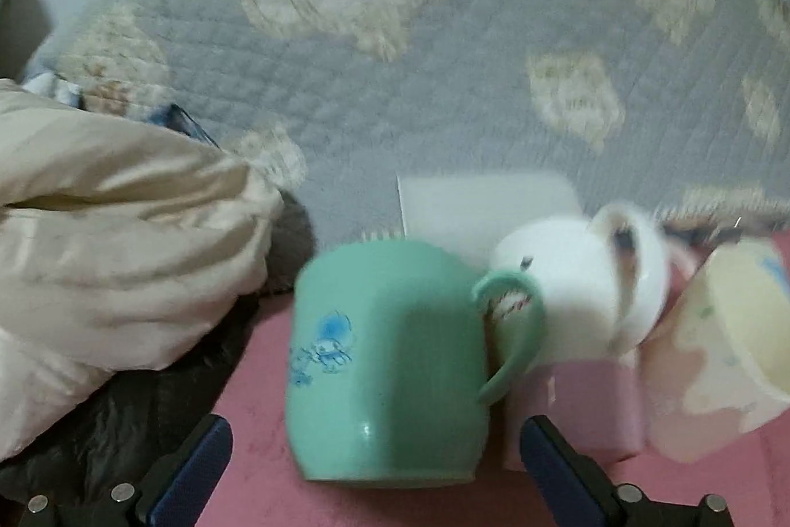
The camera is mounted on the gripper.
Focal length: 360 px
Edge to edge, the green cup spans 3.5 inches.
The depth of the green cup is 4.5 inches.
